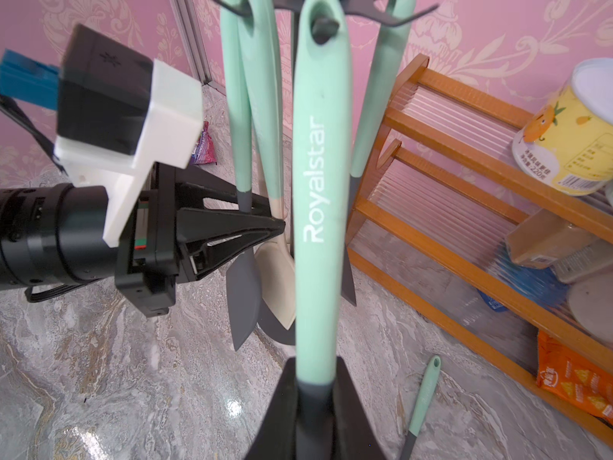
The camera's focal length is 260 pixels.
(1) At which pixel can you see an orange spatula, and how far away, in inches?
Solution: I don't see an orange spatula.
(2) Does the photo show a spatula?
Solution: yes
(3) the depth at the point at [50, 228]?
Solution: ~5.6 inches
